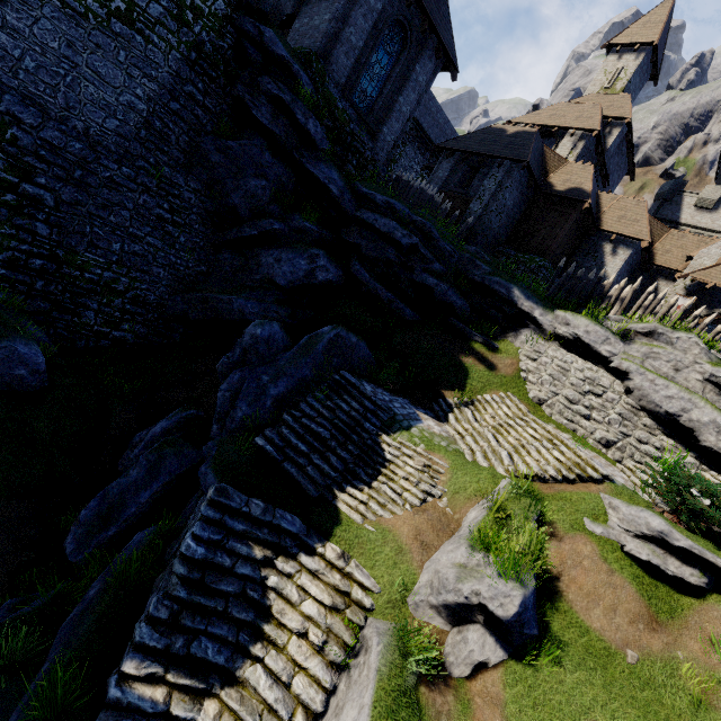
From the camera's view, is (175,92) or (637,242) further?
(637,242)

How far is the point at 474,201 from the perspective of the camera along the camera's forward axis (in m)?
21.9

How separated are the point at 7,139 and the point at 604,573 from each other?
18835mm

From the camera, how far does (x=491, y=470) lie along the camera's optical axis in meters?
9.86

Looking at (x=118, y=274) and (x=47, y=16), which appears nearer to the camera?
(x=47, y=16)

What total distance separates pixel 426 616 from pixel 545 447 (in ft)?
22.3

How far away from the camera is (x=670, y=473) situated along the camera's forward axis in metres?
8.51

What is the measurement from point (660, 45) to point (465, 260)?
3124cm

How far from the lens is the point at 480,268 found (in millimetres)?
16906

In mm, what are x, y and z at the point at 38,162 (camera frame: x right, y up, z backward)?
(-9661, 5939, -10828)

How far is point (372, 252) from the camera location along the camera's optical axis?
51.0 ft

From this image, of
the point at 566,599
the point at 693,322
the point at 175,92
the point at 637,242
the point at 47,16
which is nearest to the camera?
the point at 566,599

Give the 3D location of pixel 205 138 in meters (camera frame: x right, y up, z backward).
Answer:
(-5.68, 8.16, -13.22)

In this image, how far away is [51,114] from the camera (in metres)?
10.8

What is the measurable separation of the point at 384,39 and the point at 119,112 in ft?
37.8

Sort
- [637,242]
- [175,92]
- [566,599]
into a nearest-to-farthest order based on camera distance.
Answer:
[566,599] → [175,92] → [637,242]

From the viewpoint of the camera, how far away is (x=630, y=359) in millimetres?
13875

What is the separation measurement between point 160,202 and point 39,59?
4417mm

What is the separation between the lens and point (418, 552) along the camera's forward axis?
784cm

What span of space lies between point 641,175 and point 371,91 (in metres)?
83.9

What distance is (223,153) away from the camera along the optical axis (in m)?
13.5

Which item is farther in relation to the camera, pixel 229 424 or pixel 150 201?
pixel 150 201

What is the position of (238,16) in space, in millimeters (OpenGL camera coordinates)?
(-4167, 11732, -12289)
